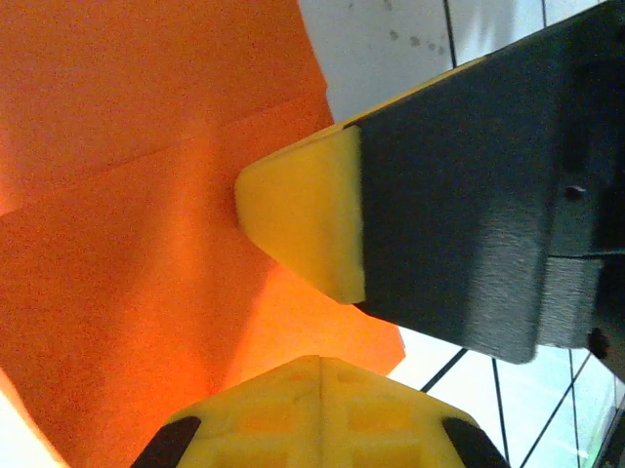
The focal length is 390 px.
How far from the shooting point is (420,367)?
0.494 ft

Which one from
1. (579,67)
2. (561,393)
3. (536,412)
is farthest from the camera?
(561,393)

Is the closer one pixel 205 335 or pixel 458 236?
pixel 458 236

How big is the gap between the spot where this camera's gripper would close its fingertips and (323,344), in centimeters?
2.4

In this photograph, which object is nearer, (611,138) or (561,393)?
(611,138)

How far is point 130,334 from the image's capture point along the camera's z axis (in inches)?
3.23

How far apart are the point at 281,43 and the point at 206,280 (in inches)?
2.56

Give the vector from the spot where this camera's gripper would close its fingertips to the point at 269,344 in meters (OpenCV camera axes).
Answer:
(-0.013, -0.005, 0.011)

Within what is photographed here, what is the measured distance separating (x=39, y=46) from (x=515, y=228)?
0.294ft

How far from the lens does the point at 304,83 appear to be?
0.354ft

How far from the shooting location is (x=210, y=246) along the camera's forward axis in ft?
0.304

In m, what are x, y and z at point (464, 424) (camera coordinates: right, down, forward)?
(0.025, 0.031, 0.062)

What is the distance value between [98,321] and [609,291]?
10.1 centimetres

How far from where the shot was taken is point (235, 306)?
98 millimetres

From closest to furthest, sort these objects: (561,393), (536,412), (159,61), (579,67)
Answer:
(579,67) < (159,61) < (536,412) < (561,393)

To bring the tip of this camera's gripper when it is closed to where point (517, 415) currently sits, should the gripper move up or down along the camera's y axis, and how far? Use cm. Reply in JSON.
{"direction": "down", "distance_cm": 6.6}

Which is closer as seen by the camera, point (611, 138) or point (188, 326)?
point (611, 138)

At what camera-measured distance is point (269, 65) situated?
0.329ft

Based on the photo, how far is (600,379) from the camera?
0.317m

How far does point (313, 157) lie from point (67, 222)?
49mm

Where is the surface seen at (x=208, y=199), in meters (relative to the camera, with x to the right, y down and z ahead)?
(-0.024, -0.009, 0.092)

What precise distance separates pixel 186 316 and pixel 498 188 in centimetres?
7.1

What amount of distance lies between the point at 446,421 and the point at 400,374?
3.28 inches

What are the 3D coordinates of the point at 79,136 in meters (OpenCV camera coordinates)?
(-0.045, -0.019, 0.074)

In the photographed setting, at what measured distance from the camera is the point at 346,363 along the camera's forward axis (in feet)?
0.282

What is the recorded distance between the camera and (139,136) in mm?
81

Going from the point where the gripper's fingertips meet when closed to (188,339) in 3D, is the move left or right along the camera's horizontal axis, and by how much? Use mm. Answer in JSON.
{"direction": "left", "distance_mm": 30}
